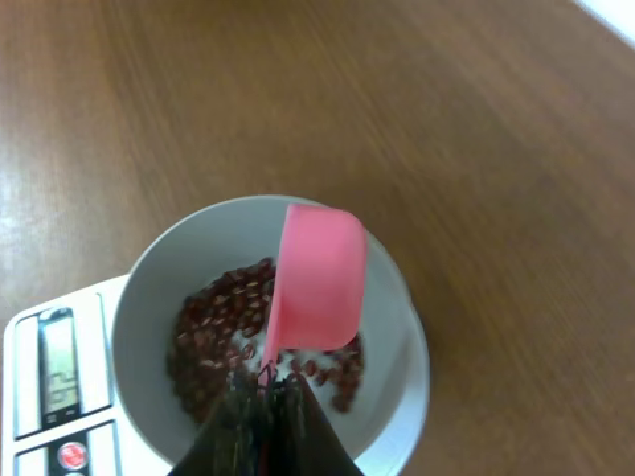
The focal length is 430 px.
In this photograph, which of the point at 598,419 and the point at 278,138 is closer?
the point at 598,419

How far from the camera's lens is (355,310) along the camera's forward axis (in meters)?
0.112

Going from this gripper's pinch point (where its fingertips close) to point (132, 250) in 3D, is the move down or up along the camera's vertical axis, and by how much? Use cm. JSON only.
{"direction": "up", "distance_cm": 2.6}

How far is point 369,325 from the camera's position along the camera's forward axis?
207 mm

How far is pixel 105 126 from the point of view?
1.095ft

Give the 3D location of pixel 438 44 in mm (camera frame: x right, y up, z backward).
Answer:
(106, 171, -388)

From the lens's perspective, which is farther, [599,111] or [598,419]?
[599,111]

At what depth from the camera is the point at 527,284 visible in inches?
10.79

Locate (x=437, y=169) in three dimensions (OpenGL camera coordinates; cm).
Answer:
(8.5, 4.9, -31.8)

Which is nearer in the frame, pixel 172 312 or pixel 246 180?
pixel 172 312

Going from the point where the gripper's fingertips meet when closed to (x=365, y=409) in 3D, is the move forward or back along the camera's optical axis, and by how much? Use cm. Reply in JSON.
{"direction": "forward", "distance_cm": 8.8}

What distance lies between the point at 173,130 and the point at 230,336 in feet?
0.652

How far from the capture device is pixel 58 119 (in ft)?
1.107

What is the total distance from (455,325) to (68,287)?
0.243 m

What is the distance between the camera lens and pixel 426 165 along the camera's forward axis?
1.046 ft

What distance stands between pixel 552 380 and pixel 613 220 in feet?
0.403

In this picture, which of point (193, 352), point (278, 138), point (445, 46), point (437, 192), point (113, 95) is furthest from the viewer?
point (445, 46)

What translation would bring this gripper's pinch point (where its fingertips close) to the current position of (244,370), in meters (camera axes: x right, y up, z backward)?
(-0.024, -0.027, -0.101)

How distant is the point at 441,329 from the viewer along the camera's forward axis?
0.258 m

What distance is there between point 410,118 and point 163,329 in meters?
0.247

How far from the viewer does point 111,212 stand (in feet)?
0.961

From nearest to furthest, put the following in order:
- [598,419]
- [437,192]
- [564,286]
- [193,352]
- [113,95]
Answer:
[193,352] → [598,419] → [564,286] → [437,192] → [113,95]

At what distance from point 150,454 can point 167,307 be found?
71mm

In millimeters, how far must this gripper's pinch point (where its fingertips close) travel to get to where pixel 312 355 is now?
112

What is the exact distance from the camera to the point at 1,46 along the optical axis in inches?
15.13

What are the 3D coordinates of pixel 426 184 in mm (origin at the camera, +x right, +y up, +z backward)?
(76, 38, -311)

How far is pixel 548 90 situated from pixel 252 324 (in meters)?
0.308
